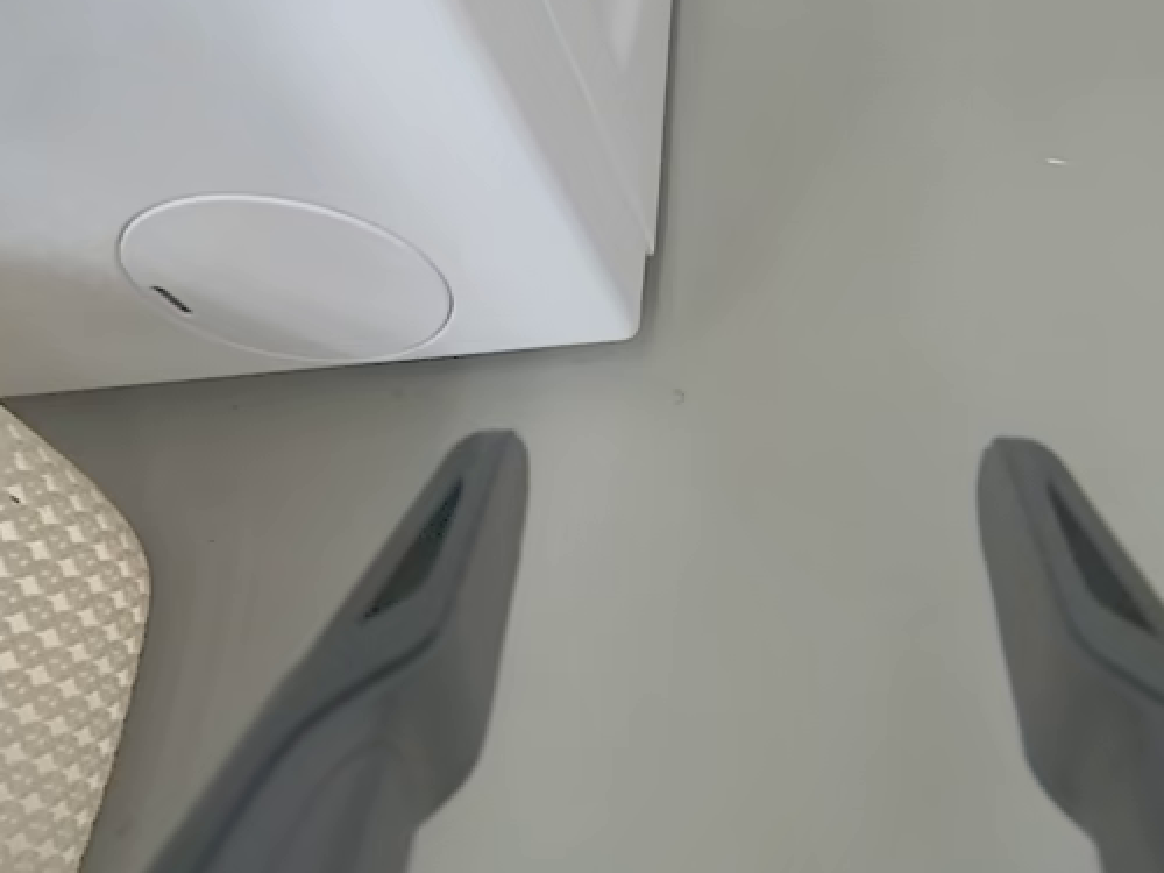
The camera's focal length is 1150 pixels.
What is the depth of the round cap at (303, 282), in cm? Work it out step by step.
Actual size ≈ 11.0 cm
Endpoints: (120, 246), (449, 311)
Size in pixels = √((449 − 120)² + (311 − 246)²) = 335 px
Distance from the camera = focal length × actual size / size in pixels = 1150 × 11.0 / 335 = 37.8 cm
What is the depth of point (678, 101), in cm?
49.7
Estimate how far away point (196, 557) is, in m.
0.431
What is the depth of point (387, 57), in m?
0.293
